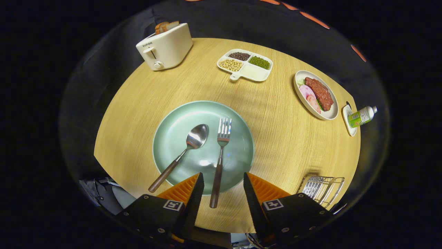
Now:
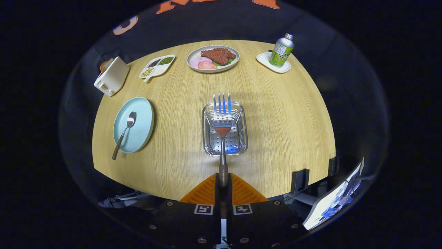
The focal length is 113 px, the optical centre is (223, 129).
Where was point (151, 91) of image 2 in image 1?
[240, 101]
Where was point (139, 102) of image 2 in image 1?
[218, 111]
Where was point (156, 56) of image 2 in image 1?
[236, 46]
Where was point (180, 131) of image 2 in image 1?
[274, 181]
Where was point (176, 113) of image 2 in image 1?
[277, 157]
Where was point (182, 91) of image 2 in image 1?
[287, 126]
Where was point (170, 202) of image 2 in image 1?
on the gripper
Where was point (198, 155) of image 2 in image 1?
hidden
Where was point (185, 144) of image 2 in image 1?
hidden
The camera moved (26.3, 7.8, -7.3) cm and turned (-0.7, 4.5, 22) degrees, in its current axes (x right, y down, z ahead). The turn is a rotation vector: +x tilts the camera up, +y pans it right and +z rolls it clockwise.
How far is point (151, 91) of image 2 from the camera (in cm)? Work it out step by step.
Match in image 1: (240, 101)
Lens distortion: too large to triangulate
Estimated depth ≈ 34.7 cm
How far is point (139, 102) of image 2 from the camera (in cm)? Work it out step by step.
Match in image 1: (218, 111)
Lens distortion: too large to triangulate
Estimated depth ≈ 31.2 cm
